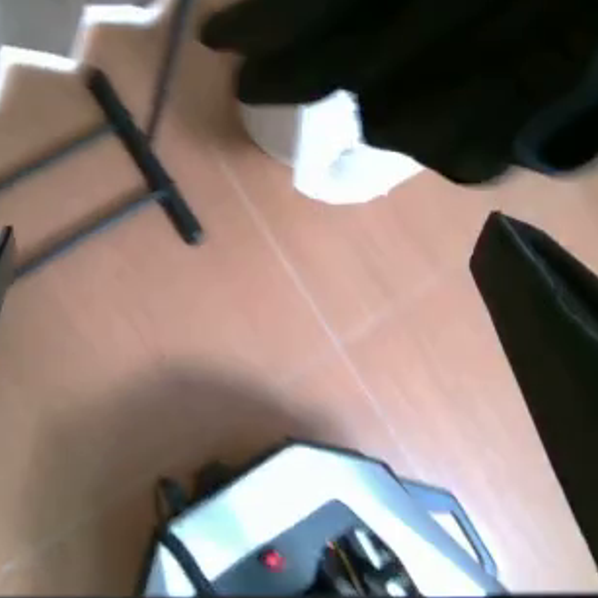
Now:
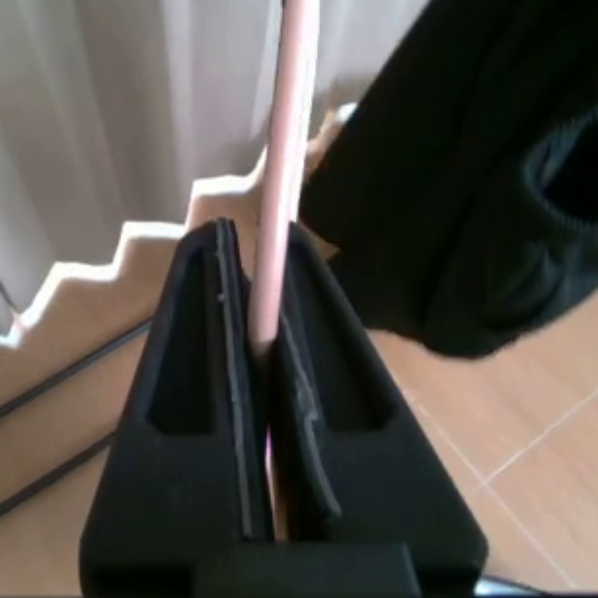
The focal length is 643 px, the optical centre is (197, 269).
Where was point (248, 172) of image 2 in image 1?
[150, 2]
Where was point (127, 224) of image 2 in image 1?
[4, 51]
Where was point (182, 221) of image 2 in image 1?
[69, 52]
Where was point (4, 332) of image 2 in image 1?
out of view
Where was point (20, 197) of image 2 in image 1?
out of view
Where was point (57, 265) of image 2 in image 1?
out of view
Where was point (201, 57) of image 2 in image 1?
out of view
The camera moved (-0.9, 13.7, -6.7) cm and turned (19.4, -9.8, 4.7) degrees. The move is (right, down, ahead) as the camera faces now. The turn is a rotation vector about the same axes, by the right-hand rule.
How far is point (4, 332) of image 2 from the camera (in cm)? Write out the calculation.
In image 1: out of view, so can't triangulate
Estimated depth ≈ 128.7 cm
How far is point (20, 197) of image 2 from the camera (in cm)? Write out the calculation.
In image 1: out of view, so can't triangulate
Estimated depth ≈ 111.2 cm
